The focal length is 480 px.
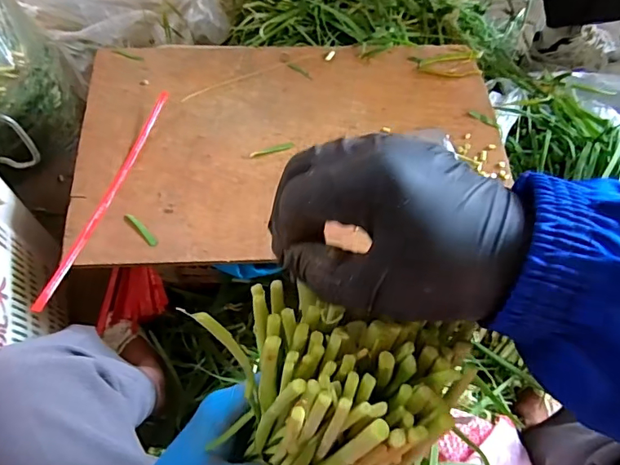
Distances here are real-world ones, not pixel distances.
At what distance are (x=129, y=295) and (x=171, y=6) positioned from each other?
0.593m

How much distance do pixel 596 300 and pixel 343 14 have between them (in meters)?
0.836

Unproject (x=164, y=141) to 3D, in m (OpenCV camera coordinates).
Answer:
(-0.209, -0.131, 0.678)

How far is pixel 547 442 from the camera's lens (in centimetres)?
60.4

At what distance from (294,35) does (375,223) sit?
82.0 cm

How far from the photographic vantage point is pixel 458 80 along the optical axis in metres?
0.748

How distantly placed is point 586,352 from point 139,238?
547mm

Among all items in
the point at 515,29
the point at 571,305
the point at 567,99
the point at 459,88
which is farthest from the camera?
the point at 515,29

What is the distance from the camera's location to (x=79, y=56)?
96.9 centimetres

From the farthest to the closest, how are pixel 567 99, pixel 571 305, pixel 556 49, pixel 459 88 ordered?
pixel 556 49 → pixel 567 99 → pixel 459 88 → pixel 571 305

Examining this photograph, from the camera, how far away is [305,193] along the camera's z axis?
0.205m

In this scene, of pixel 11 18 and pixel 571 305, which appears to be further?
pixel 11 18

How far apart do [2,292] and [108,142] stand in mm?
244

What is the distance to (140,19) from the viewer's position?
95.0 centimetres

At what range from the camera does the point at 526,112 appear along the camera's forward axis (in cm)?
85.2

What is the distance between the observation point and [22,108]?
0.761 m

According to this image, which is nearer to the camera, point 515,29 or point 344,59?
point 344,59

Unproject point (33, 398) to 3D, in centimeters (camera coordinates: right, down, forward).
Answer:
(-22.9, 13.7, 38.9)

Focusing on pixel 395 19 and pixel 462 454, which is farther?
pixel 395 19

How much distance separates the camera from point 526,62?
1120mm

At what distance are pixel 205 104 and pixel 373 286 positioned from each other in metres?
0.587

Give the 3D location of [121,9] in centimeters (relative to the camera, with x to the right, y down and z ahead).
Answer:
(-37.8, -44.8, 94.7)

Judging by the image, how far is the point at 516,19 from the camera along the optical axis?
120.2 centimetres
